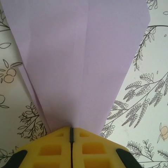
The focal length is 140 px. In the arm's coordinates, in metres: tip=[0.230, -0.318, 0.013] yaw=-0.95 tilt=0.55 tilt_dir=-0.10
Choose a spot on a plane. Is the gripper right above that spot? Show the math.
Plane: pixel (78, 70)
Going straight down, the gripper lands at: (70, 133)
Gap right in the image ≈ 0.006 m
Gap up in the image ≈ 0.043 m
Image right, in the arm's axes = (cos(yaw), sin(yaw)) = (cos(-0.95), sin(-0.95)) = (0.582, -0.813)
Image up, in the arm's axes = (-sin(yaw), cos(yaw)) = (0.813, 0.582)
Move = gap right × image right + gap up × image up = 0.006 × (0.582, -0.813) + 0.043 × (0.813, 0.582) = (0.038, 0.020) m
Goal = tip + move = (0.230, -0.318) + (0.038, 0.020) = (0.268, -0.298) m
Length of the move = √(0.038² + 0.020²) = 0.043 m
Lined up (within 0.02 m)? 0.043 ≥ 0.02, so no
